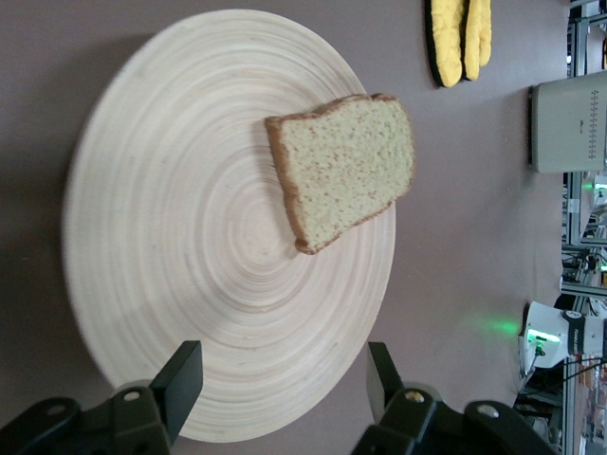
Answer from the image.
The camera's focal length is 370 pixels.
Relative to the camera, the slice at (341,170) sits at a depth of thirty-two centimetres.
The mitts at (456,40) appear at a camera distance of fifty-six centimetres.
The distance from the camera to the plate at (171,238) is twenty-three centimetres.
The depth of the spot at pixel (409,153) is thirty-five centimetres.
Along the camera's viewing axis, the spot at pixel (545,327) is one hundred nine centimetres out.
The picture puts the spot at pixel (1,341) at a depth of nineteen centimetres.
